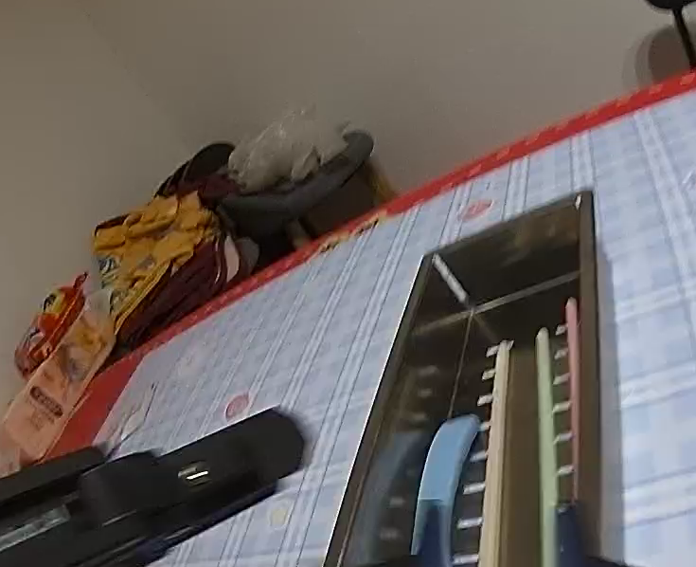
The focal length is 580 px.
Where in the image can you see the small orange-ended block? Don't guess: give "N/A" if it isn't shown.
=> N/A
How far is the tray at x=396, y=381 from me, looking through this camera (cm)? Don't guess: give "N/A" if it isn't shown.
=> Approximately 24.0 centimeters
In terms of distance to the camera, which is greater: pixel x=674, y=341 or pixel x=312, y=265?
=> Pixel x=312, y=265
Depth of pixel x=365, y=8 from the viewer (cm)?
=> Approximately 113.1 centimeters
